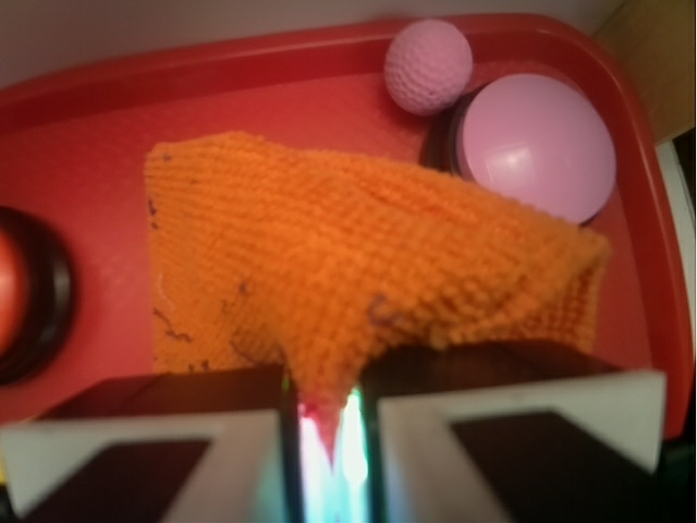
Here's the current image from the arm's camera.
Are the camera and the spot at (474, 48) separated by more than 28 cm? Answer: No
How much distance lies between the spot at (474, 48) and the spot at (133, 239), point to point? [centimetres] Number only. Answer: 19.6
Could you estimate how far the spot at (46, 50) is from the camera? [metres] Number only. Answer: 0.153
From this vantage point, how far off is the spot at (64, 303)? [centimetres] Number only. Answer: 15.8
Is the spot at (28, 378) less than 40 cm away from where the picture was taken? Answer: Yes
